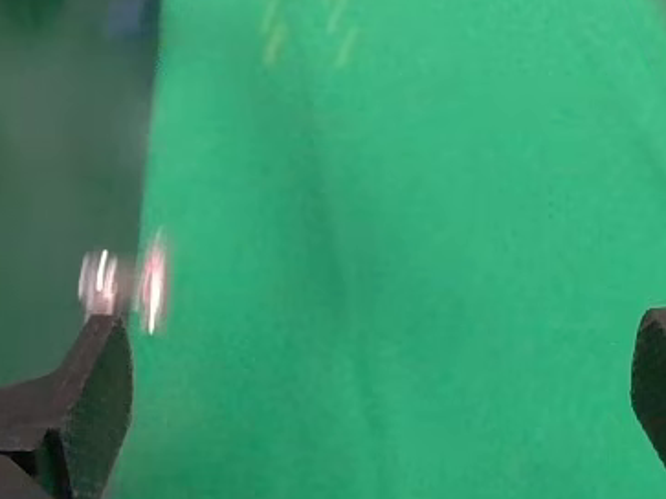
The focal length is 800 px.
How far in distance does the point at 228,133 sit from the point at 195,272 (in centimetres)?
16.7

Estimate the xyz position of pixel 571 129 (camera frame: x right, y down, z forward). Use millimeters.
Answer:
(225, -113, 761)

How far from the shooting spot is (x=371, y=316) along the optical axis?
0.61 metres

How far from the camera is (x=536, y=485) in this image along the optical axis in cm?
51.9

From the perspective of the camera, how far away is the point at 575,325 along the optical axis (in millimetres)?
610

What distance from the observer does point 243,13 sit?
0.87m

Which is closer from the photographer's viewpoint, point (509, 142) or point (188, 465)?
point (188, 465)

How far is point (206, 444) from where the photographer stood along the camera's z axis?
529 mm

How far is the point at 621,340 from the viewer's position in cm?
60.2

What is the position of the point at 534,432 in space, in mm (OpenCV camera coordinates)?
(139, 126, 546)

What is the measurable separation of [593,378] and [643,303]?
9.0 cm

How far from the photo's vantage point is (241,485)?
1.680 ft

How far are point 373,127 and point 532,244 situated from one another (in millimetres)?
191

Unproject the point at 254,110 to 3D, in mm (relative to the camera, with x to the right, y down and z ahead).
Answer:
(-74, -130, 762)

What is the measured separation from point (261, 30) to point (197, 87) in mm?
114

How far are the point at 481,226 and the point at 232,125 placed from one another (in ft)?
0.81

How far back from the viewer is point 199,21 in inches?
33.67

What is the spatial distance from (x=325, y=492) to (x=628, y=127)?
0.47 m

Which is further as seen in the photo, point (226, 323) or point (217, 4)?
point (217, 4)

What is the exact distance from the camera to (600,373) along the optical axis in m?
0.58
